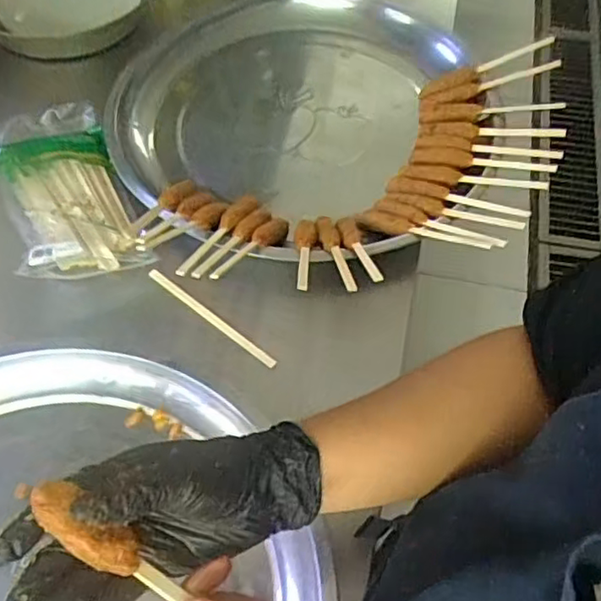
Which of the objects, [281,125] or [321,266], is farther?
[281,125]

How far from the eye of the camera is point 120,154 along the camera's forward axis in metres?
0.757

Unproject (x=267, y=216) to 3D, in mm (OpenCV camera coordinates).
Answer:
(-36, -94, 715)

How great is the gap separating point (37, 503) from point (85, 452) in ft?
0.918

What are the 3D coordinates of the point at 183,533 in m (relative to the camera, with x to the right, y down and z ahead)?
(-0.067, 0.134, 0.360)

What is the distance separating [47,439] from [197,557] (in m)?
0.299

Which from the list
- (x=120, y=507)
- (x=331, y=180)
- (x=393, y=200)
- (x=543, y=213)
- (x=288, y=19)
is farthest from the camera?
(x=288, y=19)

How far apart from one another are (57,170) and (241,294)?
28.8cm

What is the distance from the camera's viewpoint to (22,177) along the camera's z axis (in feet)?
2.514

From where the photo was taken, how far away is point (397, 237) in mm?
669

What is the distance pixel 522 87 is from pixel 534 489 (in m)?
0.628

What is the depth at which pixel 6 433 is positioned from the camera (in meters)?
0.605

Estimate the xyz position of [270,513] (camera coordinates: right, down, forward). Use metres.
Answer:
(-0.017, 0.125, 0.365)

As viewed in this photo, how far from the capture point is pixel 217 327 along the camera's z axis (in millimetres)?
666

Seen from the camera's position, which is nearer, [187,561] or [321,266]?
[187,561]

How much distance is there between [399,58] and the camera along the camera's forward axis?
90.7 cm

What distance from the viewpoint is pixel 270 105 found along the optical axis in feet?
2.840

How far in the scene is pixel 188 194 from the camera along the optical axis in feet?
2.416

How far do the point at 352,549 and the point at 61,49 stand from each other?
764 mm

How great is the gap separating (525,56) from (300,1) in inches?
13.02

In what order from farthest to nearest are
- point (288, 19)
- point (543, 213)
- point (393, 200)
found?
point (288, 19) > point (393, 200) > point (543, 213)

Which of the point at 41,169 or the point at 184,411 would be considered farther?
the point at 41,169

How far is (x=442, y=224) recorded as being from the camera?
681 mm
